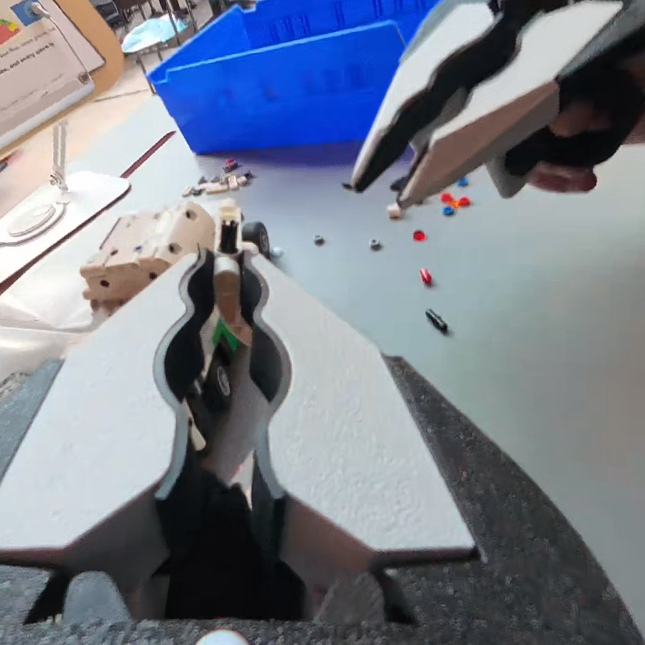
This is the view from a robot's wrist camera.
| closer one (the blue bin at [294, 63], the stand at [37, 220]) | blue bin |
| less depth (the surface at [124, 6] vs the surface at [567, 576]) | surface at [567, 576] |
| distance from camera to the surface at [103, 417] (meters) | 0.078 |
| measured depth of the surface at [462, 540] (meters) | 0.070 |
